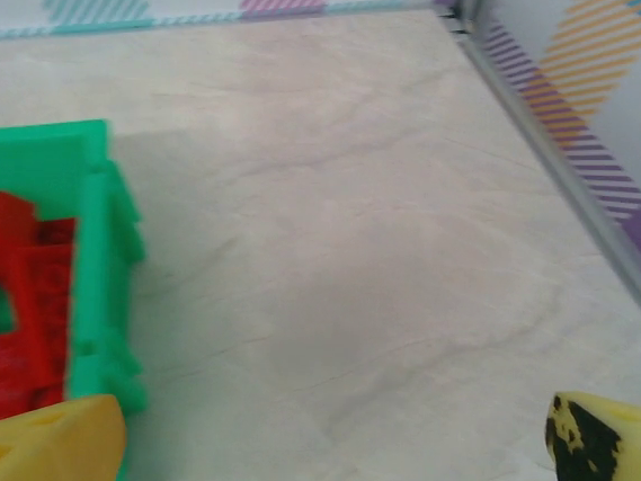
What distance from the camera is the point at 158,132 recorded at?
33.3 cm

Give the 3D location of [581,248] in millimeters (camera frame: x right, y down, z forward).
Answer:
(178, 5, 297)

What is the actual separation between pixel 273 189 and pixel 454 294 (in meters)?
0.139

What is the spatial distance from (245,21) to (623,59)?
0.333 m

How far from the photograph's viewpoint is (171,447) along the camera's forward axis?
21.3cm

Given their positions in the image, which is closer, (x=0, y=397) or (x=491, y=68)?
(x=0, y=397)

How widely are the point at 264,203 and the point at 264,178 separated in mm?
22

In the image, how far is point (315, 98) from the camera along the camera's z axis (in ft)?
1.203

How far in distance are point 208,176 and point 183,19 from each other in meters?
0.220

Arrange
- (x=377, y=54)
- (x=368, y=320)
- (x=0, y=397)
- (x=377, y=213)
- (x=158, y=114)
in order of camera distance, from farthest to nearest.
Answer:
(x=377, y=54), (x=158, y=114), (x=377, y=213), (x=368, y=320), (x=0, y=397)

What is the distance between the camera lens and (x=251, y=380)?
0.233 meters

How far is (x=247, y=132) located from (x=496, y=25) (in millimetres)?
328

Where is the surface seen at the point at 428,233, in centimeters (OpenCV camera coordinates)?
(7.2, -0.4, 29.6)

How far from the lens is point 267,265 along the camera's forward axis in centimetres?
27.4

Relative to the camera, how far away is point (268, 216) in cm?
29.5

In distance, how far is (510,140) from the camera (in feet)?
1.162

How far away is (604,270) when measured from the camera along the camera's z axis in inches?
11.33

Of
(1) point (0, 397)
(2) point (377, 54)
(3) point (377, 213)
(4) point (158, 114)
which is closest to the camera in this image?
(1) point (0, 397)

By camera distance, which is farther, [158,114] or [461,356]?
[158,114]

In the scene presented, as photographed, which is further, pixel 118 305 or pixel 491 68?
pixel 491 68

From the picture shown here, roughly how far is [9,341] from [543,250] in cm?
31.3

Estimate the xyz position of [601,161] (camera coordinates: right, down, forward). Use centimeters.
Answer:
(24.5, -6.9, 38.2)

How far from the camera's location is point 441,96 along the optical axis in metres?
0.380
